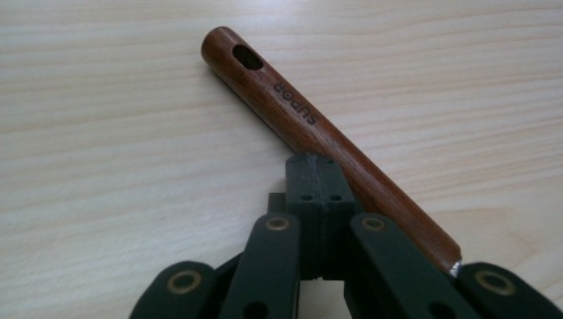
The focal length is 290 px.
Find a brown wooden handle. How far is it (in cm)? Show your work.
Location: (272, 97)
Opposite edges: (206, 36), (452, 267)
Size in pixels = sqrt((452 - 206)**2 + (267 - 36)**2) = 337 px
Actual size ~ 10.8 cm
Distance = focal length * actual size / size in pixels = 290 * 10.8 / 337 = 9.3 cm
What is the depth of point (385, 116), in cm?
13.5
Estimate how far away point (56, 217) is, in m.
0.098
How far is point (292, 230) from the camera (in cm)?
6.6
